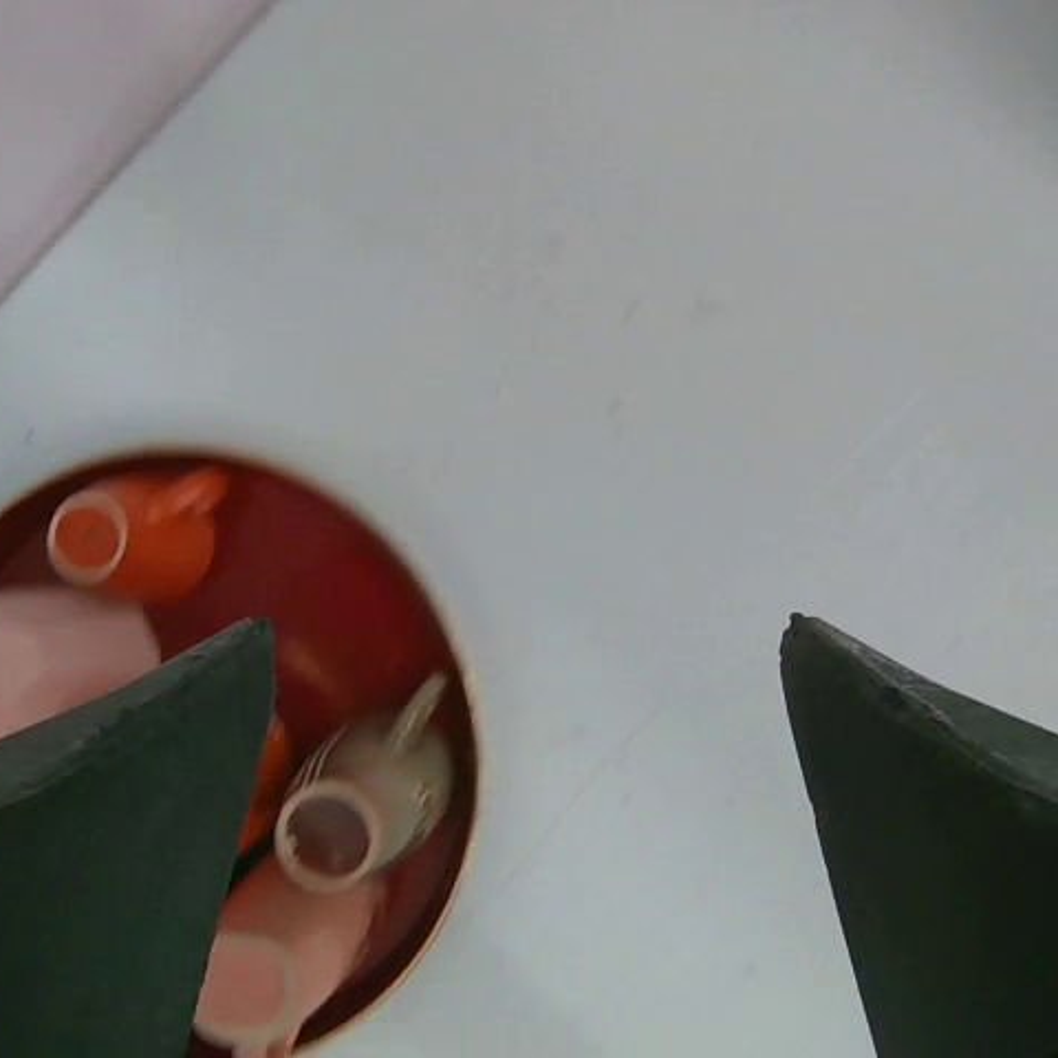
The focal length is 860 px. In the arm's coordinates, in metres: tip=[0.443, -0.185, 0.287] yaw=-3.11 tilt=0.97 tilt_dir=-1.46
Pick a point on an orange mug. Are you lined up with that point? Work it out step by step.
Orange mug: at (137, 534)
Spot straight below the gripper: (601, 607)
Error right in the image: about -0.206 m
Error up in the image: about 0.034 m
Image right, in the arm's axes = (cos(yaw), sin(yaw)) = (cos(-3.11), sin(-3.11)) = (-1.000, -0.032)
Image up, in the arm's axes = (-sin(yaw), cos(yaw)) = (0.032, -1.000)
Move = error right * image right + error up * image up = -0.206 * (-1.000, -0.032) + 0.034 * (0.032, -1.000) = (0.207, -0.027) m
New position = tip + move = (0.443, -0.185) + (0.207, -0.027) = (0.650, -0.212) m
Distance to move = sqrt(0.207^2 + (-0.027)^2) = 0.209 m
Lined up (within 0.02 m)? 0.209 >= 0.02, so no
